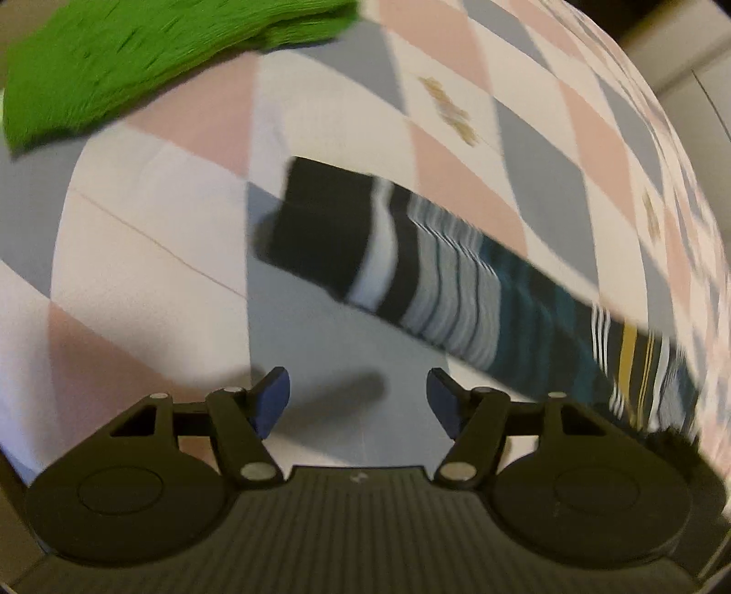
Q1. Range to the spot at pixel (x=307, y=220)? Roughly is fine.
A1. 7 inches

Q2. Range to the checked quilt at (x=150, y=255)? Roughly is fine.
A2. 7 inches

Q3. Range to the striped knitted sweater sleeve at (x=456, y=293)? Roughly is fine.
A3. 8 inches

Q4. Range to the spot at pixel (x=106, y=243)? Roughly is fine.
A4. 6 inches

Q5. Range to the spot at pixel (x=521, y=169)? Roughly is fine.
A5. 12 inches

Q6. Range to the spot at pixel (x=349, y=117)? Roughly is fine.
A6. 9 inches

